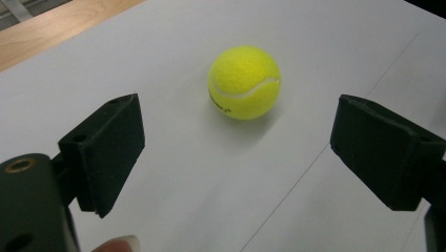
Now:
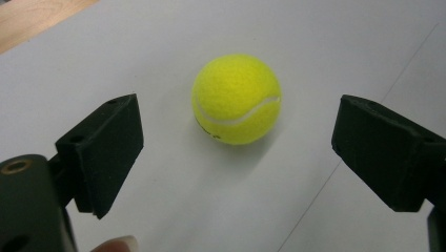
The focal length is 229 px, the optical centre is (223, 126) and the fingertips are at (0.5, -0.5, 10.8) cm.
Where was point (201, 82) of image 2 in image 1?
[217, 65]
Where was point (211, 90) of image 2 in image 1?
[225, 70]
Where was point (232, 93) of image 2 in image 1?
[242, 72]
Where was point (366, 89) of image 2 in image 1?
[354, 84]
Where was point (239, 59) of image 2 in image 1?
[247, 48]
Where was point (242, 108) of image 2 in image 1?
[249, 84]
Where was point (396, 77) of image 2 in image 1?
[380, 75]
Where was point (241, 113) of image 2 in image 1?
[248, 88]
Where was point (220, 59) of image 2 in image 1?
[232, 48]
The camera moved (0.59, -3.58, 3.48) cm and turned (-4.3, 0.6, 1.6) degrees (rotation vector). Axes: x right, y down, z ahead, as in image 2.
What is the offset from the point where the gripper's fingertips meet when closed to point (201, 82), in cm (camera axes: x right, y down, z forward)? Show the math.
Match in image 1: (217, 65)
Lens distortion: small
Corrected for the turn = (217, 65) rotated by (4.3, -0.6, -1.6) degrees = (212, 46)
Disparity in y = 46 - 82 = -36 px
Pixels from centre = 46 - 126 = -80 px
Depth = (focal length * move down - pixels from centre * move ahead) / disparity = (229 * (-3.58) - (-80) * 3.48) / (-36) = (-819.82 - (-278.4)) / (-36) = -541.42 / (-36) = 15.0 cm
Right of the camera = (x - centre x) * depth / focal length = (201 - 223) * 15.0 / 229 = -1.4 cm
Down from the camera = (y - centre y) * depth / focal length = (82 - 126) * 15.0 / 229 = -2.9 cm
Offset = (right, down, depth) - fingertips = (-1.4, -2.9, 15.0) - (0.5, -0.5, 10.8) = (-1.9, -2.4, 4.2) cm
Between the fingers? no
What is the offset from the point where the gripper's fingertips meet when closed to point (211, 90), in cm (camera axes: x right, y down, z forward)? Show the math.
Match in image 1: (225, 70)
Lens distortion: small
Corrected for the turn = (225, 70) rotated by (4.3, -0.6, -1.6) degrees = (221, 51)
Disparity in y = 51 - 90 = -39 px
Pixels from centre = 51 - 126 = -75 px
Depth = (focal length * move down - pixels from centre * move ahead) / disparity = (229 * (-3.58) - (-75) * 3.48) / (-39) = (-819.82 - (-261)) / (-39) = -558.82 / (-39) = 14.3 cm
Right of the camera = (x - centre x) * depth / focal length = (211 - 223) * 14.3 / 229 = -0.7 cm
Down from the camera = (y - centre y) * depth / focal length = (90 - 126) * 14.3 / 229 = -2.2 cm
Offset = (right, down, depth) - fingertips = (-0.7, -2.2, 14.3) - (0.5, -0.5, 10.8) = (-1.2, -1.7, 3.5) cm
Between the fingers? no
